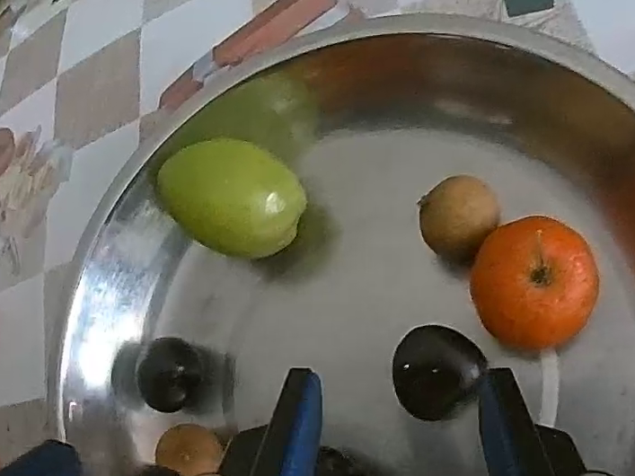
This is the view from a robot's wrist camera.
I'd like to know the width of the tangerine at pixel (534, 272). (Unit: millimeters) 36 mm
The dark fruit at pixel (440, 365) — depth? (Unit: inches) 5.9 in
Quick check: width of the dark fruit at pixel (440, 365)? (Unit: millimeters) 27 mm
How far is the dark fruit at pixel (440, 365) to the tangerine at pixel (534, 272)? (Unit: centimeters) 3.7 cm
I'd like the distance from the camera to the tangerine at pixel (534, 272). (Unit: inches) 5.6 in
